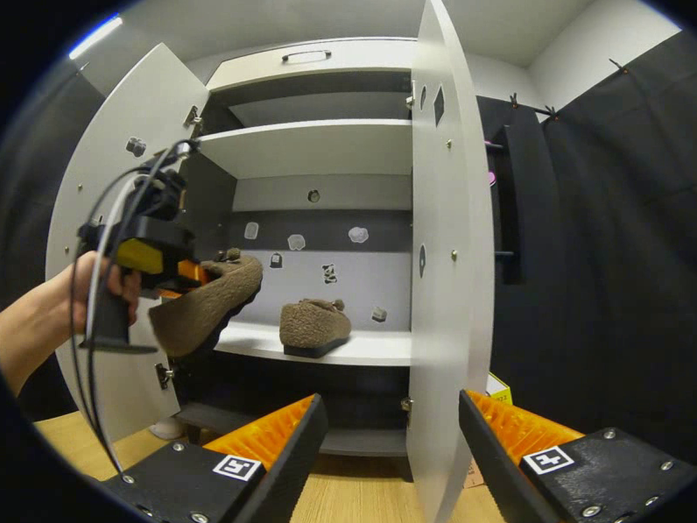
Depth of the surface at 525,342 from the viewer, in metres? 0.761
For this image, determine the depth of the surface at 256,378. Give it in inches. 28.6
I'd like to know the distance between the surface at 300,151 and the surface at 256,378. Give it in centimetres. 70.0
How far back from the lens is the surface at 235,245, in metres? 0.794
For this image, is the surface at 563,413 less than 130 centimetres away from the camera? yes
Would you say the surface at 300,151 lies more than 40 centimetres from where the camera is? yes
